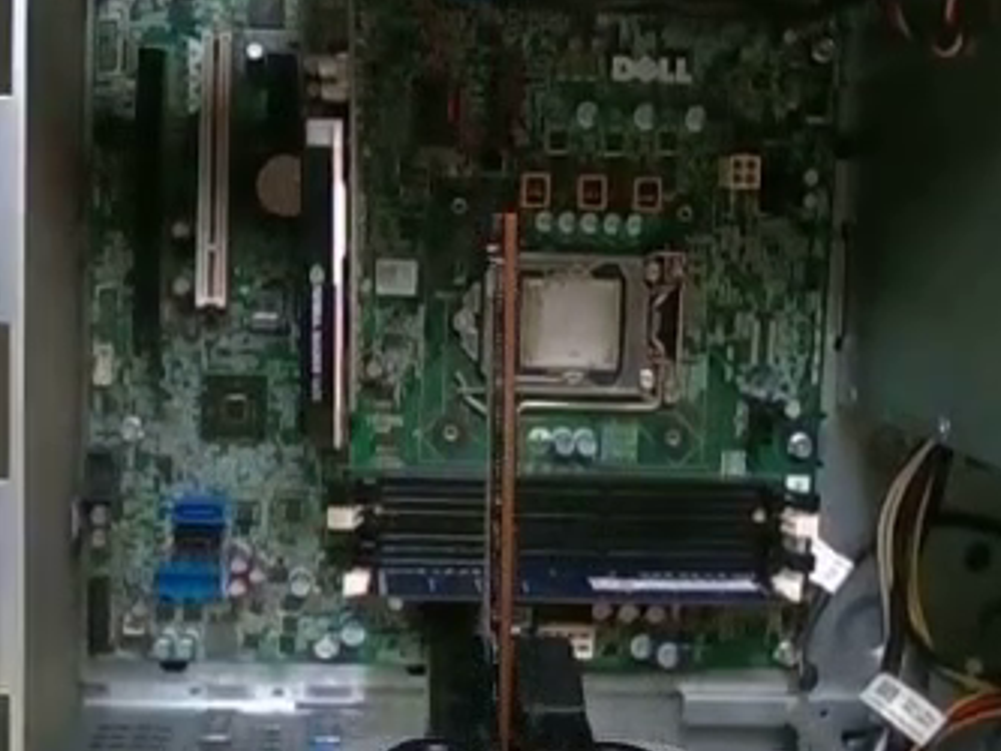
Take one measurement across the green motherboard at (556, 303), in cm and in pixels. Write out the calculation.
True size ≈ 24.3 cm
Endpoints: (91, 292), (824, 310)
Apparent size = √((824 - 91)² + (310 - 292)²) = 733 px
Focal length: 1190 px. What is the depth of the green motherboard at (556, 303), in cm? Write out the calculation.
Distance = focal length × true size / apparent size = 1190 × 24.3 / 733 = 39.5 cm
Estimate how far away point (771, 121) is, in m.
0.392
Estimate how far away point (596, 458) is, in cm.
40.0
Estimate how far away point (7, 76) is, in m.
0.233
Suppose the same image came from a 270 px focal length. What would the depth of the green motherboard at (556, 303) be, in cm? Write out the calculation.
Distance = focal length × true size / apparent size = 270 × 24.3 / 733 = 9.0 cm
